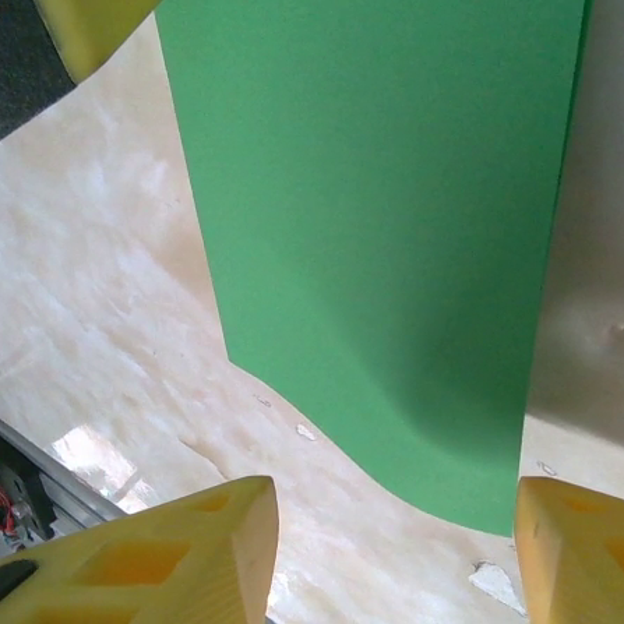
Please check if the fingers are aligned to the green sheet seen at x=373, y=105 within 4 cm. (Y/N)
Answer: N.
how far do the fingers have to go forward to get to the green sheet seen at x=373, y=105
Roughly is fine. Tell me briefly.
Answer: About 3 cm, forward only.
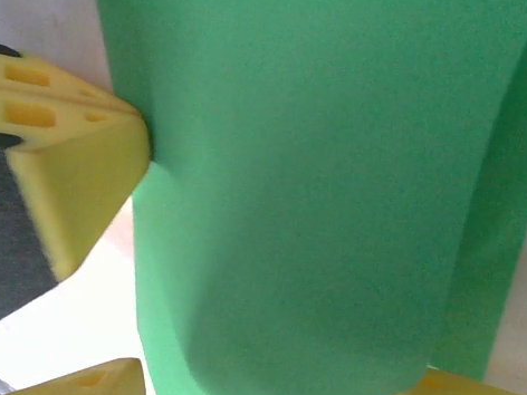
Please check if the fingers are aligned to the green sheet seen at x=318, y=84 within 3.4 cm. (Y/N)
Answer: N.
